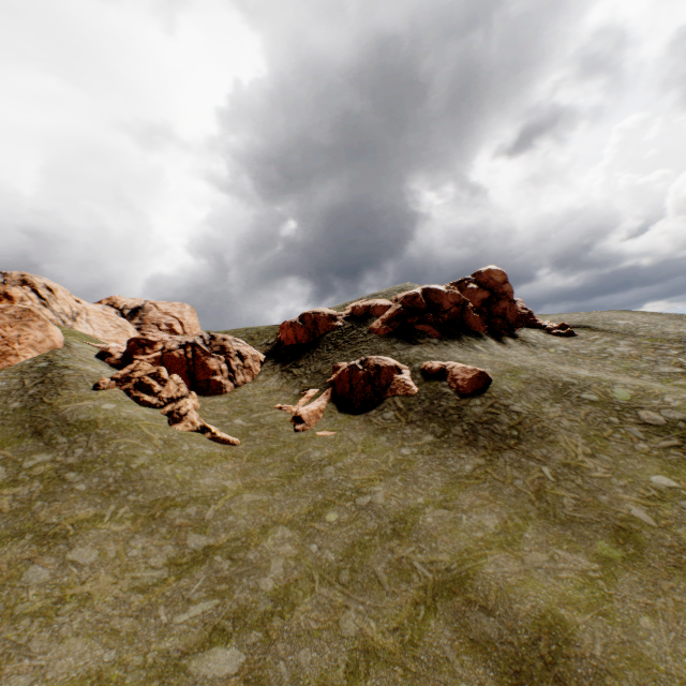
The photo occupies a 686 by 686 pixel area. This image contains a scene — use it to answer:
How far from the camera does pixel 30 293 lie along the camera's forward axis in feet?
152

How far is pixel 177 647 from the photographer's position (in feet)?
34.7

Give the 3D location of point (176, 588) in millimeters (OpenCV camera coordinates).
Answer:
(-6021, 8886, 12391)

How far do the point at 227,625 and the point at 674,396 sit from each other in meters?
29.0

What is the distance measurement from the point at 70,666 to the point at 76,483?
809 cm

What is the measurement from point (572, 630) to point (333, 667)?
739 centimetres

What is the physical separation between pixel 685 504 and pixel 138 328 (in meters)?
68.0

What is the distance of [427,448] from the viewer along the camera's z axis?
20.8 meters

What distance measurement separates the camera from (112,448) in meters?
18.2

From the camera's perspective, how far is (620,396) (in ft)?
77.3

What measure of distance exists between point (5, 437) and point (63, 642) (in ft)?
41.6

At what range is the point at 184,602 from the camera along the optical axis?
39.2ft

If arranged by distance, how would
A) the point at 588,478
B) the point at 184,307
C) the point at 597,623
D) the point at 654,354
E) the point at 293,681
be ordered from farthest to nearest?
1. the point at 184,307
2. the point at 654,354
3. the point at 588,478
4. the point at 597,623
5. the point at 293,681

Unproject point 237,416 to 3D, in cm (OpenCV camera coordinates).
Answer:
(-813, 565, 2641)

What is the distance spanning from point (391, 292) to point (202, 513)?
31.2 metres

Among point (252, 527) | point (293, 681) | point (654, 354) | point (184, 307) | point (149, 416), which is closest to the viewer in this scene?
point (293, 681)

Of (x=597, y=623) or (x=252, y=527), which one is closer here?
(x=597, y=623)

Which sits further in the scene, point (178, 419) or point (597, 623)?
point (178, 419)

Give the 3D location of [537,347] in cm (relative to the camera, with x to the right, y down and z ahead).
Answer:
(2033, 50, 3584)

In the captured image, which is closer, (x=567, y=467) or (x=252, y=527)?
(x=252, y=527)

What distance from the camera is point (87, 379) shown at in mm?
24938

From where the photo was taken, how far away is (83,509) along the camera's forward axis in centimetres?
1473

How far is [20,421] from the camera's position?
1916 centimetres
